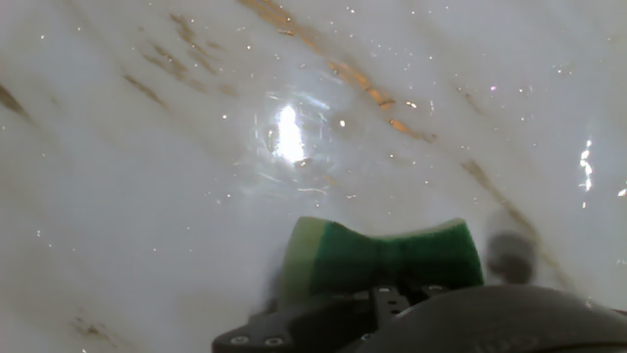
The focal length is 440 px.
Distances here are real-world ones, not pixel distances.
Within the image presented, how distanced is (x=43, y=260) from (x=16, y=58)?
0.105m

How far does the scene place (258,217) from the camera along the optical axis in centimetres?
23.1

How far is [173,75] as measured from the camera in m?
0.233

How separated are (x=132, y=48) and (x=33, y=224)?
4.05 inches

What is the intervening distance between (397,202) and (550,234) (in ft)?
0.272

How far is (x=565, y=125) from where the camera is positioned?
24.0 centimetres

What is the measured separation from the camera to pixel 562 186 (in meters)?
0.238

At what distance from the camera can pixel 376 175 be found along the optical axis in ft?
0.770

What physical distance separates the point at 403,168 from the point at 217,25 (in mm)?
124

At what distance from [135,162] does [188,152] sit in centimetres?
2.7

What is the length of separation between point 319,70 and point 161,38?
0.085m

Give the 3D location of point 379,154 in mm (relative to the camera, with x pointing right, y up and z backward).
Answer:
(32, 13, -235)

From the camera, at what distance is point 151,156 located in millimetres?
230

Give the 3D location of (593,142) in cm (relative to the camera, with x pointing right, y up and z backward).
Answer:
(14.7, 1.9, -24.0)

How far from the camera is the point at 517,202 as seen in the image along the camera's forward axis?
236 millimetres

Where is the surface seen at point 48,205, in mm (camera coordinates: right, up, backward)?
(-138, -14, -227)

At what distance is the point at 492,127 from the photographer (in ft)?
0.781

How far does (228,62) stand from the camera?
234mm
